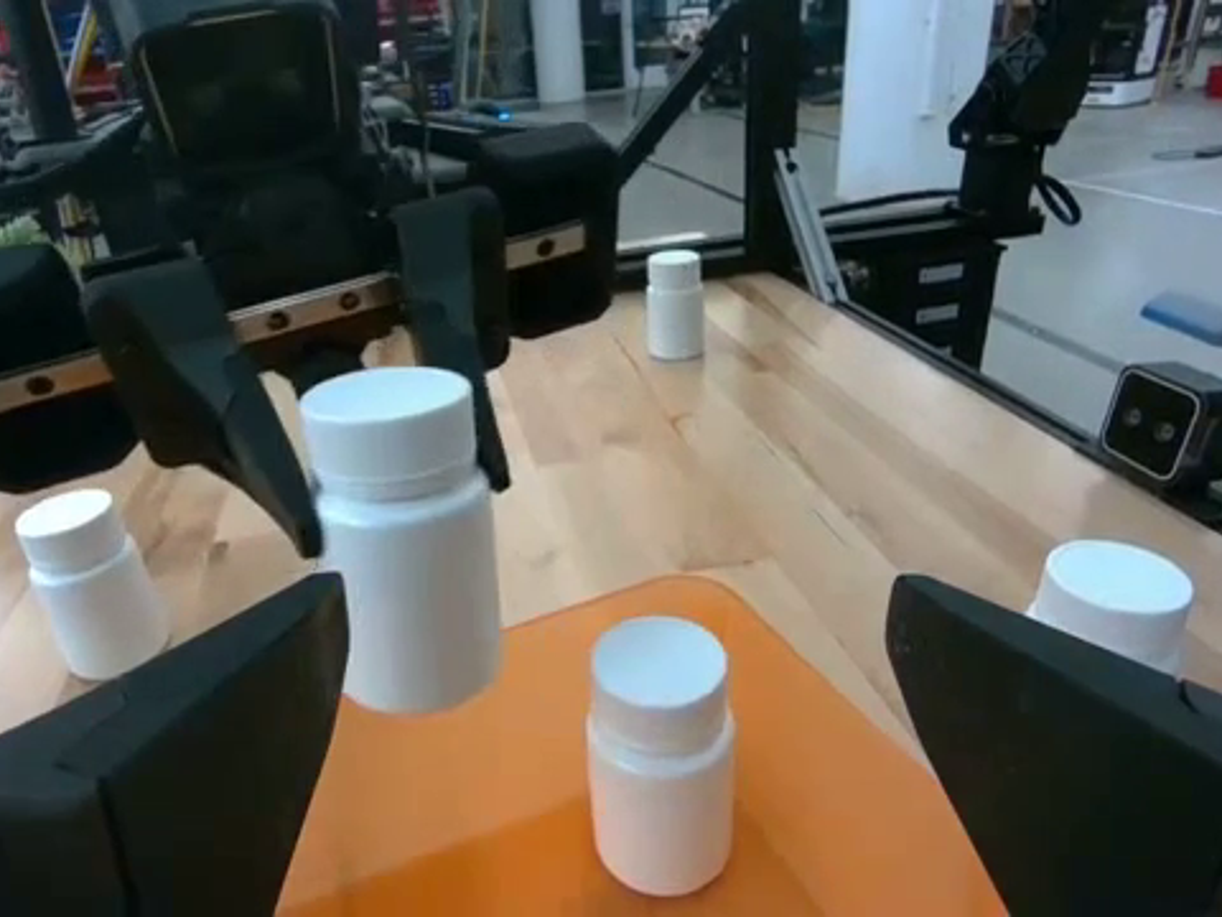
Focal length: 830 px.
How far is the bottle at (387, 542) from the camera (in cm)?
16.6
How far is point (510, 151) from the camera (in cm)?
22.6
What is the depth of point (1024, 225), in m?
0.80
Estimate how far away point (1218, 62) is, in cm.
338.3
